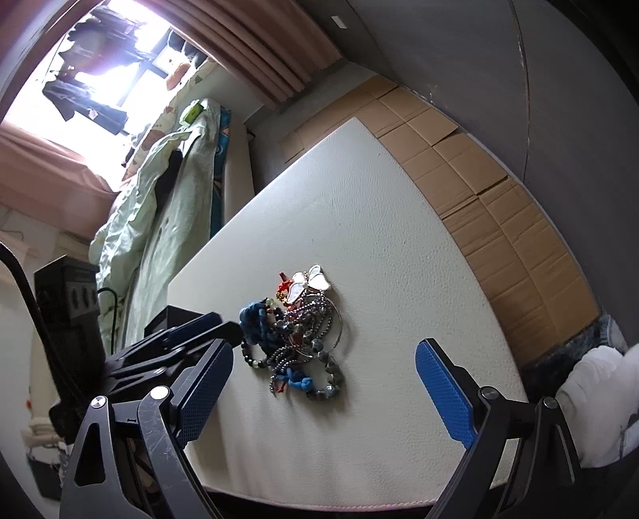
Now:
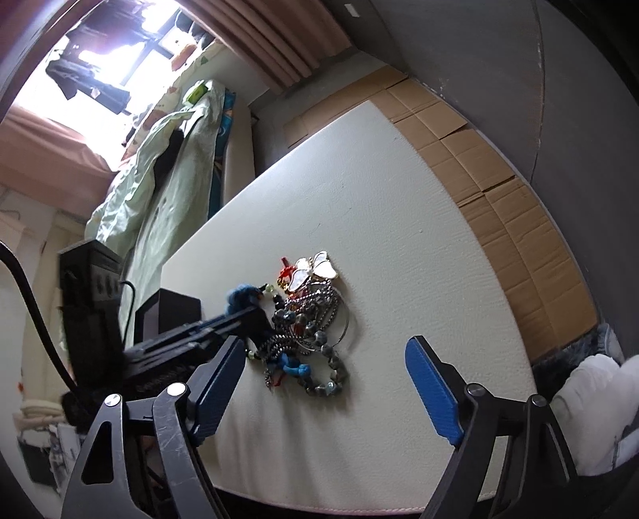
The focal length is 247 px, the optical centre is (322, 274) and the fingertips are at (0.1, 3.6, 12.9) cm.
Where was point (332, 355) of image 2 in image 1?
[329, 360]
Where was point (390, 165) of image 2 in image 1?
[375, 181]
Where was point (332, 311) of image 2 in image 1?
[328, 319]
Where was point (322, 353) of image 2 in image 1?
[319, 359]
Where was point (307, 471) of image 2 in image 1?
[311, 471]
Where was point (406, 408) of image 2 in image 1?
[405, 408]
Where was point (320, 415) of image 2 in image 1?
[321, 418]
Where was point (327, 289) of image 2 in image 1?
[321, 300]
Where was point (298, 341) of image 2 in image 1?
[298, 350]
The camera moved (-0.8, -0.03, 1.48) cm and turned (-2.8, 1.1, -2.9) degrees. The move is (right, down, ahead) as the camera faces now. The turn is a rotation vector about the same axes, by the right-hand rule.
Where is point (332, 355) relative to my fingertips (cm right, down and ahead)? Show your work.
In image 1: (329, 360)
Lens distortion: small
Without the rotation = (329, 360) rotated by (2.8, -1.1, 2.9) degrees = (320, 347)
Parallax in x = 320 - 332 = -12 px
Pixels from centre = 320 - 322 = -2 px
Depth = (focal length · move right - pixels from centre · move ahead) / parallax = (247 · (-0.8) - (-2) · 1.48) / (-12) = (-197.6 - (-2.96)) / (-12) = -194.64 / (-12) = 16.2 cm
Right of the camera ≈ 0.7 cm
Down from the camera ≈ 5.5 cm
From the fingertips = (right, down, depth) - fingertips = (0.7, 5.5, 16.2) - (0.1, 3.6, 12.9) = (0.6, 1.9, 3.3) cm
Between the fingers? no
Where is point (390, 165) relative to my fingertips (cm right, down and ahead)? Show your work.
In image 1: (375, 181)
Lens distortion: too large to triangulate
Depth by eye ≈ 18.0 cm
Right of the camera ≈ 5.5 cm
Down from the camera ≈ -8.8 cm
From the fingertips = (right, down, depth) - fingertips = (5.5, -8.8, 18.0) - (0.1, 3.6, 12.9) = (5.4, -12.4, 5.1) cm
Between the fingers? no
